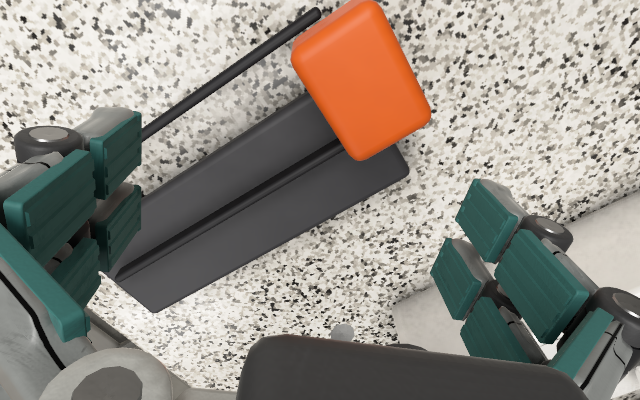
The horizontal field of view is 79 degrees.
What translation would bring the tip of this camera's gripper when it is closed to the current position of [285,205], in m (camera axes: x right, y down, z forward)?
(-0.023, 0.004, 0.170)

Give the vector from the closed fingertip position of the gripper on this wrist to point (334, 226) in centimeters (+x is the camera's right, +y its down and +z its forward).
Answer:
(1.9, 2.4, 21.6)

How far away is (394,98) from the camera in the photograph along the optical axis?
0.211m

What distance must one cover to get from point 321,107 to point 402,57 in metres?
0.050

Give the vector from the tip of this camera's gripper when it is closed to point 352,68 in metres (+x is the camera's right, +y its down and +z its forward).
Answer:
(0.023, -0.069, 0.052)

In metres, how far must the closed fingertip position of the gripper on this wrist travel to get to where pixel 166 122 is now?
0.161

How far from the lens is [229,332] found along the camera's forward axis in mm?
430

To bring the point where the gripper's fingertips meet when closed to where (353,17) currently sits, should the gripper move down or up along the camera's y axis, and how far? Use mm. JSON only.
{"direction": "up", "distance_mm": 91}

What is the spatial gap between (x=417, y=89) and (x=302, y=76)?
6.3 cm

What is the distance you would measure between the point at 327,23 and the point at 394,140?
0.073m

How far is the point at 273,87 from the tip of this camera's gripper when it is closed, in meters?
0.176

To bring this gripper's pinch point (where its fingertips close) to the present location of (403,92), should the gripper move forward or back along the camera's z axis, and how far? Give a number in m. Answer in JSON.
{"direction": "forward", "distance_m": 0.060}

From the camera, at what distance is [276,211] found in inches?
12.67

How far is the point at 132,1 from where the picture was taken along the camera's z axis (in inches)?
10.49

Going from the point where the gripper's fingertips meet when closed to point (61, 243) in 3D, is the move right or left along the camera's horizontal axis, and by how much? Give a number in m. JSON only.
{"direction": "left", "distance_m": 0.056}

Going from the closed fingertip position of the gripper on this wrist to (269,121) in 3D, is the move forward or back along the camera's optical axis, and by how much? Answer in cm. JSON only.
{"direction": "forward", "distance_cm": 13.6}

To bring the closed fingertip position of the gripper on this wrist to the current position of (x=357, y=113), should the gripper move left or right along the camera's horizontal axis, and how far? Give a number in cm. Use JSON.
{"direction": "right", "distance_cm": 2.6}

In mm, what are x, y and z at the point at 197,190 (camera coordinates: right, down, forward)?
(-98, -8, 309)

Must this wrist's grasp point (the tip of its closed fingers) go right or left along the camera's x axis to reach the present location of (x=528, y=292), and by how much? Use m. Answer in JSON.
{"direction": "right", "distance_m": 0.065}

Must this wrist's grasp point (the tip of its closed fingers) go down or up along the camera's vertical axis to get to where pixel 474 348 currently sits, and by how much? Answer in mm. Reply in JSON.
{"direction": "down", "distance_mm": 48}
